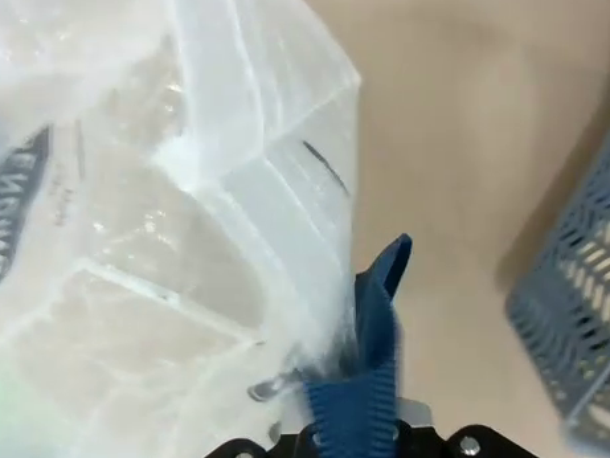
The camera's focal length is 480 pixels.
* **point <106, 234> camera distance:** 208 mm.
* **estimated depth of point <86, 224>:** 207 mm.
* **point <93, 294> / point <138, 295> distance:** 23 mm.
